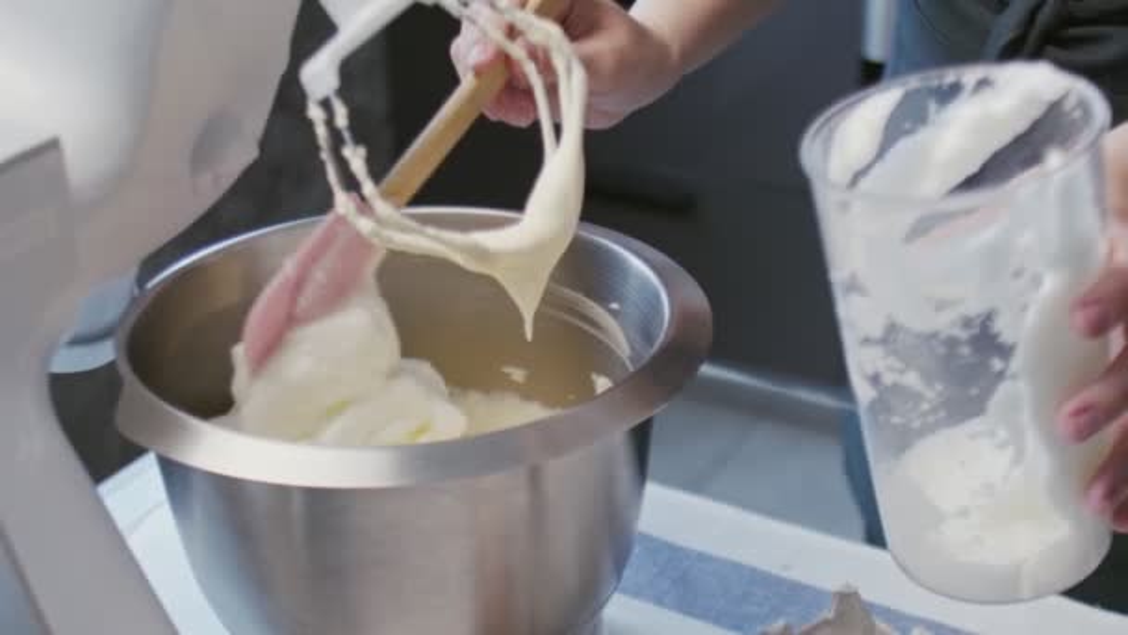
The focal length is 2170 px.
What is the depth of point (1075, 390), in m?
0.739
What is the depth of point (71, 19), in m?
0.699
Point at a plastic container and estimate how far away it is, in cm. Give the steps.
Location: (969, 316)
Endpoints: (950, 71), (995, 598)
Span in pixels = √((995 − 950)² + (598 − 71)²) = 529 px
Real span ≈ 18.2 cm
Distance from the camera = focal length × real span / span in pixels = 2170 × 18.2 / 529 = 74.7 cm
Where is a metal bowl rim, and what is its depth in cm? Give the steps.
Location: (422, 459)
Endpoints: (121, 431), (705, 353)
Span in pixels = √((705 − 121)² + (431 − 353)²) = 589 px
Real span ≈ 21.0 cm
Distance from the camera = focal length × real span / span in pixels = 2170 × 21.0 / 589 = 77.4 cm
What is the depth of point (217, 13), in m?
0.729
